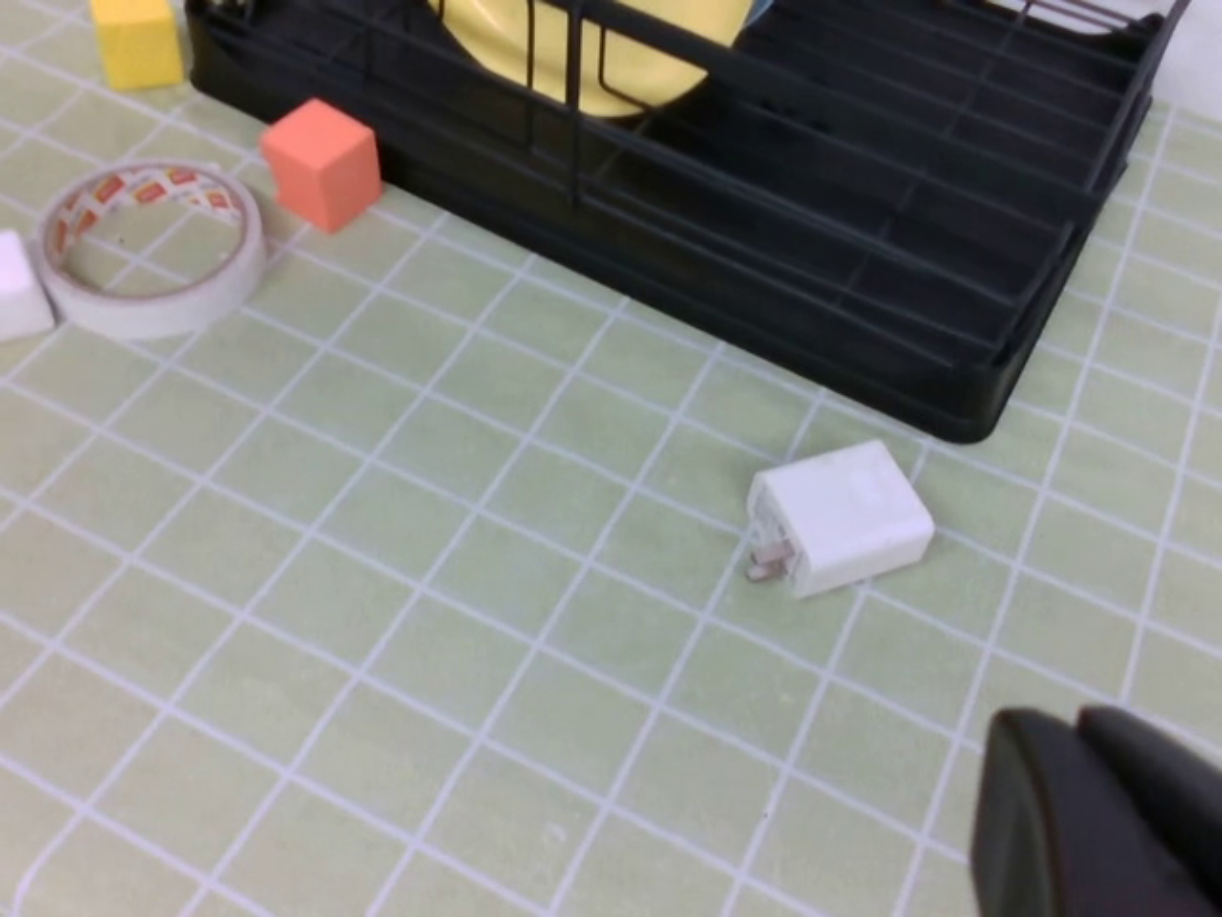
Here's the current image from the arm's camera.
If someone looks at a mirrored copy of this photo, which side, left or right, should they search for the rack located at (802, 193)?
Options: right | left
left
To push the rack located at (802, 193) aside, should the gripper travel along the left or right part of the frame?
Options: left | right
right
